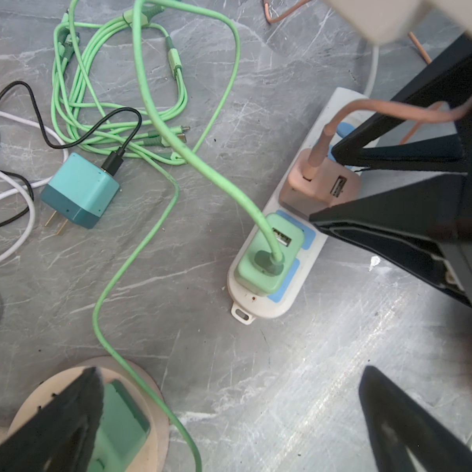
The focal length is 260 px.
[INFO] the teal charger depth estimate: 21 cm
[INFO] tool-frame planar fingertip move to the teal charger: 12 cm left; 2 cm up
